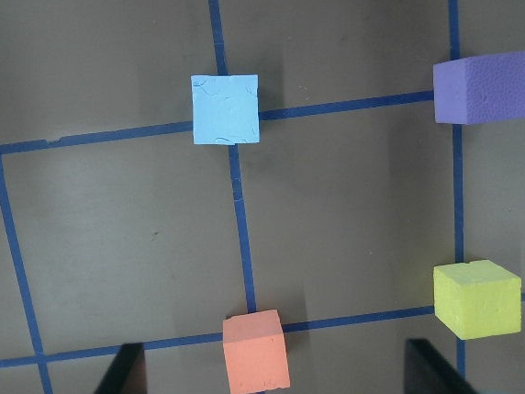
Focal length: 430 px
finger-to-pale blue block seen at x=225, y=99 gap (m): 0.263
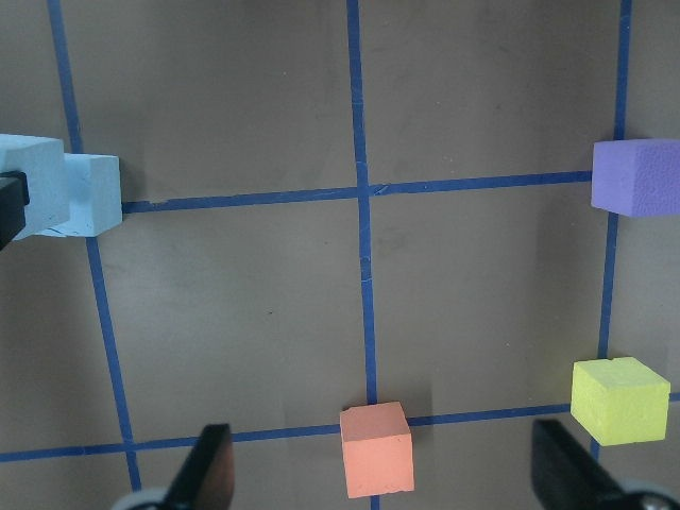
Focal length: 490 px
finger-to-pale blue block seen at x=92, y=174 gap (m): 0.320
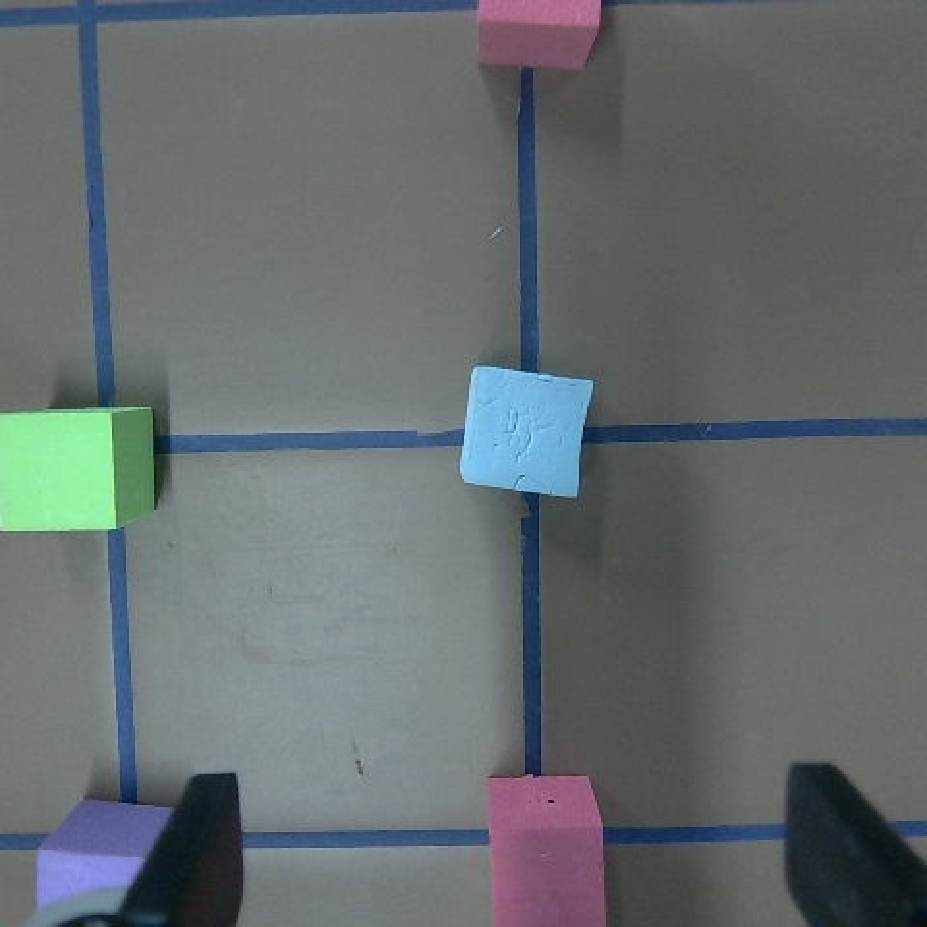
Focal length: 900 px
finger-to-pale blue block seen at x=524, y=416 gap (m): 0.302
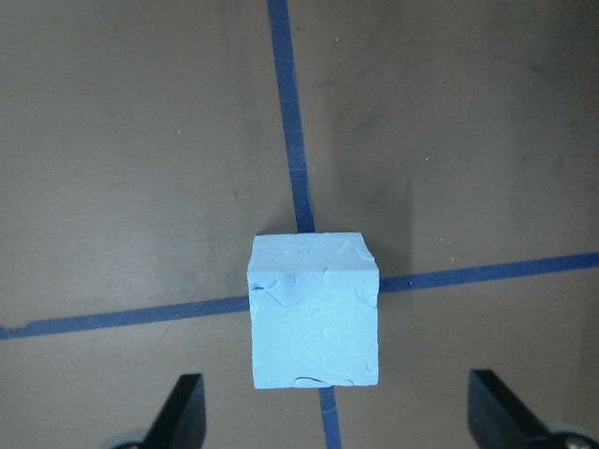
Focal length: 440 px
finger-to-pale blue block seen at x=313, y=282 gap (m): 0.048
